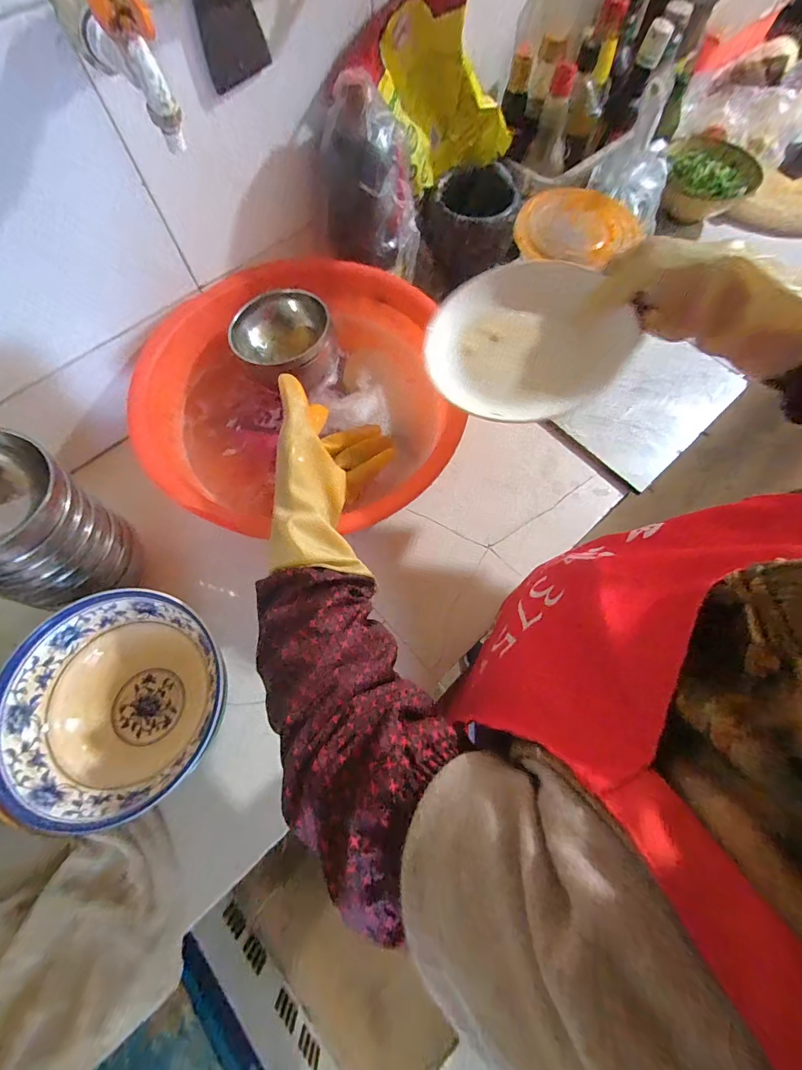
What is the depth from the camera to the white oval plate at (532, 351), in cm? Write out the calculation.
Opposite edges: (424, 342), (640, 342)
True span parallel to the image plane ≈ 22.2 cm
Apparent span = 640 − 424 = 216 px
Focal length ≈ 410 px
Distance from the camera = focal length × true span / apparent span = 410 × 22.2 / 216 = 42.1 cm
